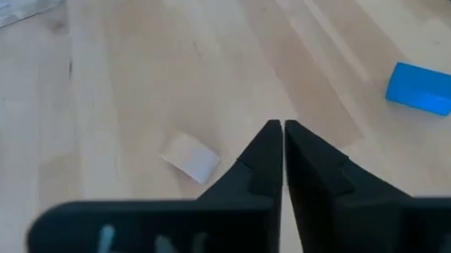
Compared with the blue block @ <423, 89>, the wood block @ <191, 156> sits to the left in the photo.
The blue block @ <423, 89> is the target; the vertical direction the wood block @ <191, 156> needs to travel in the image is up.
